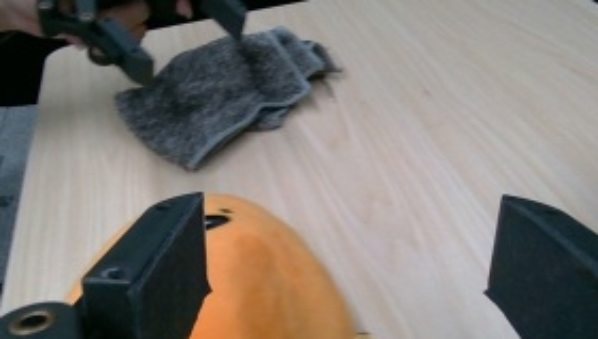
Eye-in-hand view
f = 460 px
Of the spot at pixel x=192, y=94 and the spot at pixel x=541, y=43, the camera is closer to the spot at pixel x=192, y=94.
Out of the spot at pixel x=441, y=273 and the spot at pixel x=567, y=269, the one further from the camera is the spot at pixel x=441, y=273.
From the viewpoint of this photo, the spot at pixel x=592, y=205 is 12.2 in away.
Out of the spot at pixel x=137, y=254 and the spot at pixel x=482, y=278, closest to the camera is the spot at pixel x=137, y=254.
